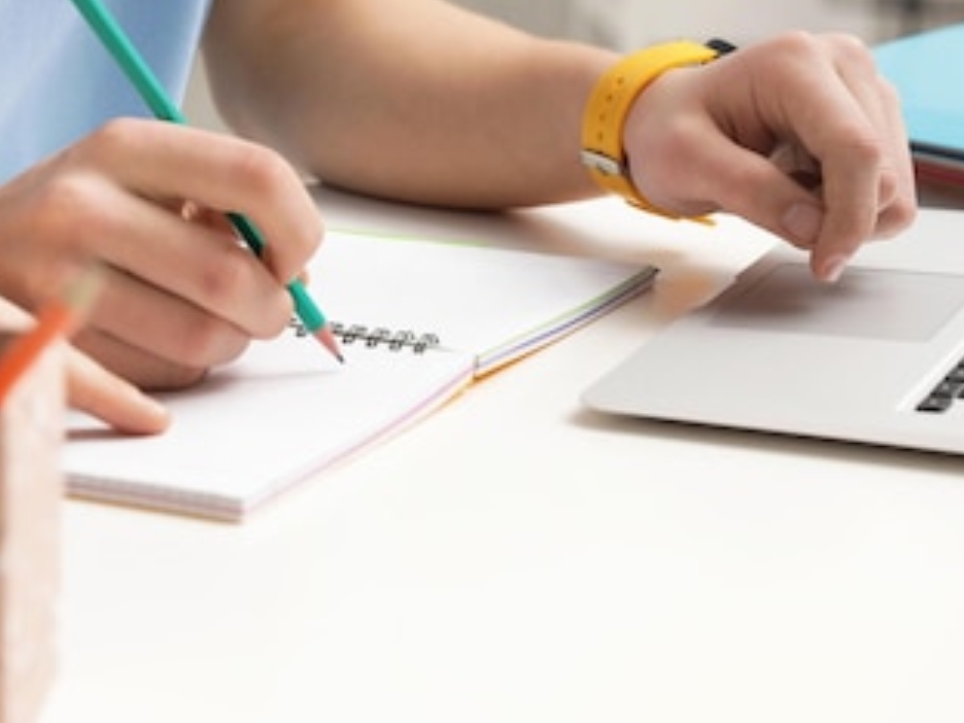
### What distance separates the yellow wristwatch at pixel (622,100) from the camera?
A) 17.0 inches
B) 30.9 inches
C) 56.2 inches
C) 56.2 inches

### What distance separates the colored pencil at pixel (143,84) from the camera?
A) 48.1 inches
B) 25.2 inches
A) 48.1 inches

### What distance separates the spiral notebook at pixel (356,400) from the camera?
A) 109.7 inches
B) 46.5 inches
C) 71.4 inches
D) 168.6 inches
B) 46.5 inches

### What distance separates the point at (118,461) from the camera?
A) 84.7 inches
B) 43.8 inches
B) 43.8 inches

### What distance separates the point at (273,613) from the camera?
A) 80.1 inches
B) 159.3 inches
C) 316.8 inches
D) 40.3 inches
D) 40.3 inches

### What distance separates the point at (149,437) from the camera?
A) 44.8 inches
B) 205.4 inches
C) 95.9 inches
A) 44.8 inches

